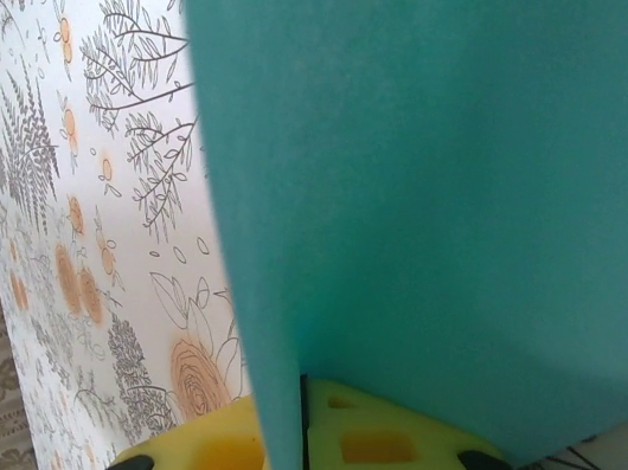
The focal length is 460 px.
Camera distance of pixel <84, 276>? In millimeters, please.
Looks like 221 mm.

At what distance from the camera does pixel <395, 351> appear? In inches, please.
It's about 3.1 in away.

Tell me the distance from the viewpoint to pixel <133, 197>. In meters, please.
Pixel <133, 197> sits about 0.153 m away.

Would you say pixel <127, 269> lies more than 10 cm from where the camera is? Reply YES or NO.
YES.

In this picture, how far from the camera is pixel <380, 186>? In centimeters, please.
7.4 cm or so.

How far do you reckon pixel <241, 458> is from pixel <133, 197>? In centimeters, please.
Approximately 10.7 cm.

